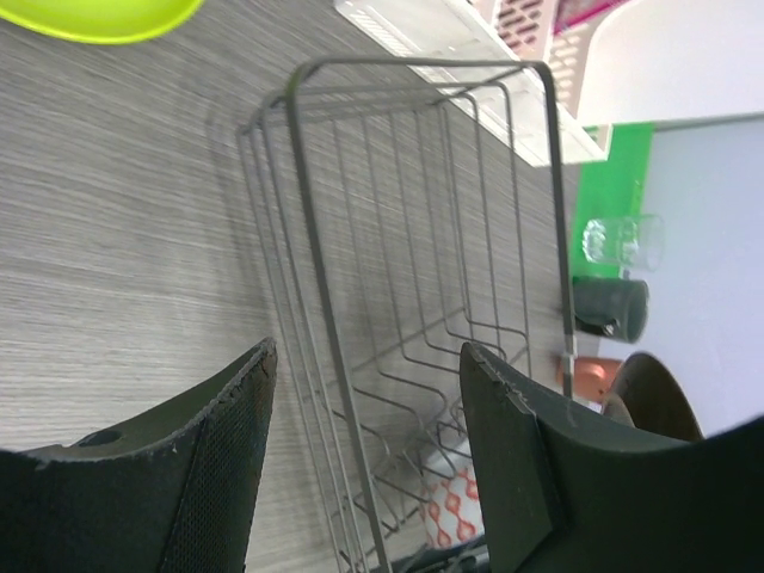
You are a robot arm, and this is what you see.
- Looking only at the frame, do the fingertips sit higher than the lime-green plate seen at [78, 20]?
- Nope.
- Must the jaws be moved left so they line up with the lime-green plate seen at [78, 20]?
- yep
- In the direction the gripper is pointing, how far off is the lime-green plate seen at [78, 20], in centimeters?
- It's 15.4 centimeters.
